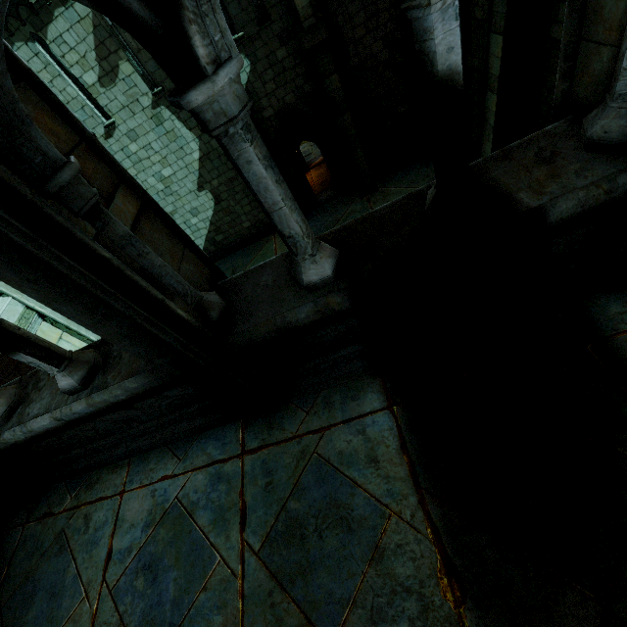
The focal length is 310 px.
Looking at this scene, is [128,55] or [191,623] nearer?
[191,623]

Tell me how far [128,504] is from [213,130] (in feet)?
10.8

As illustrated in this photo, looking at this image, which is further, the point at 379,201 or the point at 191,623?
the point at 379,201

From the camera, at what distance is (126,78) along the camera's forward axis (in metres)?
9.96

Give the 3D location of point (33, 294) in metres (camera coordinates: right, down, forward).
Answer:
(-1.38, -0.09, 1.55)

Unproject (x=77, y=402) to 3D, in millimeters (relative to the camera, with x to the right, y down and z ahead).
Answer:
(-1911, 719, 2543)

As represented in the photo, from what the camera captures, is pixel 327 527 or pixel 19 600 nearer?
pixel 327 527

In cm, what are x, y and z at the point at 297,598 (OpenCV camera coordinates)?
(-10, 182, 200)

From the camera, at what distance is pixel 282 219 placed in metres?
1.78

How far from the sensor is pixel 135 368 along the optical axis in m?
2.47

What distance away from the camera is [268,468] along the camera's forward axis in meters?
2.57

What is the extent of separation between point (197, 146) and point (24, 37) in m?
5.05

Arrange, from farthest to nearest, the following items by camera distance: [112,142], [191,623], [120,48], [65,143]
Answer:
[112,142]
[120,48]
[191,623]
[65,143]

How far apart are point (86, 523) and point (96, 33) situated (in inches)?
493

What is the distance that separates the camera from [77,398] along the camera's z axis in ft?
8.44

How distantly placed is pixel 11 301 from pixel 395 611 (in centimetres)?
890

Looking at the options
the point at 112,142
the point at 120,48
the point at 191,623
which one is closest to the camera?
the point at 191,623

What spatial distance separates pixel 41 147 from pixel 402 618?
118 inches

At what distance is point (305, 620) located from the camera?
1922 mm

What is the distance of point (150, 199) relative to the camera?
2.15 m

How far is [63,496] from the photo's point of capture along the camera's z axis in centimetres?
336

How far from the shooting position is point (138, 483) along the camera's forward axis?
9.96 feet

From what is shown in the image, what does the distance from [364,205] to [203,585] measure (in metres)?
12.3
